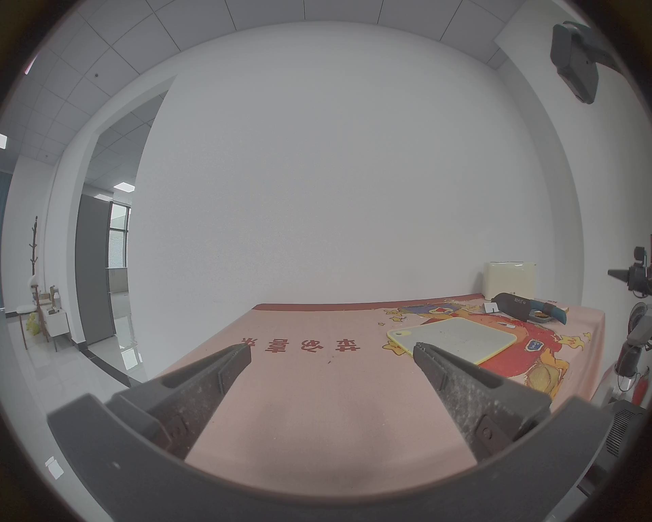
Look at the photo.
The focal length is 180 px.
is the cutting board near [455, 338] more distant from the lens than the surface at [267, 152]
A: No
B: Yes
A
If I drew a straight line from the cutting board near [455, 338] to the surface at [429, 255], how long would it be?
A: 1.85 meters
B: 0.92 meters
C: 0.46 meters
C
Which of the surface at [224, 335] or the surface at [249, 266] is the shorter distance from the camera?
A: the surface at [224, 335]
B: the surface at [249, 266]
A
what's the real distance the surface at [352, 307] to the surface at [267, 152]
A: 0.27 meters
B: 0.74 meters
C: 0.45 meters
B
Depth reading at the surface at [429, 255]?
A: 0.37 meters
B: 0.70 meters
B
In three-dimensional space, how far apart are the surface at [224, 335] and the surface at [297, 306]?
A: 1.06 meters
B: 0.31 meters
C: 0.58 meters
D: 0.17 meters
B
